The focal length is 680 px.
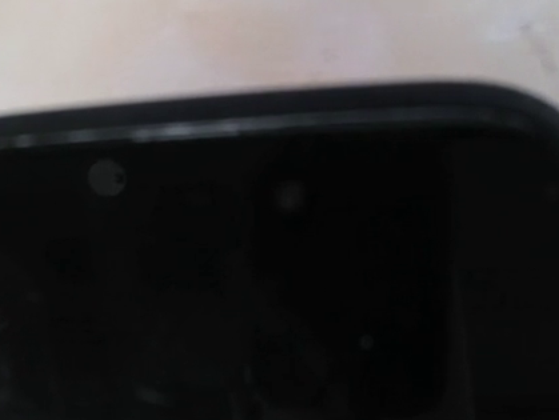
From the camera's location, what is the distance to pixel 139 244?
0.114m

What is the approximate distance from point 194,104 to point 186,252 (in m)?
0.030

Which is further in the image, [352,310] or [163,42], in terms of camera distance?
[163,42]

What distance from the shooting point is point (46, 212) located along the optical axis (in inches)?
4.64

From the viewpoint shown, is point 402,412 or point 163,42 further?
point 163,42

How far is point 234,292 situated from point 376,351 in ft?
0.081

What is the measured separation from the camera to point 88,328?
110 mm

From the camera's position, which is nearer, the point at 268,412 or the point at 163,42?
the point at 268,412

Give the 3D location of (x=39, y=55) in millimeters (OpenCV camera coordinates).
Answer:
(-49, -32, 133)

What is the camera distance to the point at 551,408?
10.6 cm

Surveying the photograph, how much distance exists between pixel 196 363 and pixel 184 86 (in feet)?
0.176

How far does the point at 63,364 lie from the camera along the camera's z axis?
0.109 m

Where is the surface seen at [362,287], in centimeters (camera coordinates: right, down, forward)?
(1.3, 1.2, 10.9)

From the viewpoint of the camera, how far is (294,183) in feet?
0.377

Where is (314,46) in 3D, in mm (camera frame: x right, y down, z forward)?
(7, -32, 130)

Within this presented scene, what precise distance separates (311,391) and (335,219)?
28 mm

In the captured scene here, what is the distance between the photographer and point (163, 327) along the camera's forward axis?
0.356ft

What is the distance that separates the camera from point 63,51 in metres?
0.133

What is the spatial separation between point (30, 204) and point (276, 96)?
5.0cm

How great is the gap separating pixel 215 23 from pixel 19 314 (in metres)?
0.068

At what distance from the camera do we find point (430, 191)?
0.113m
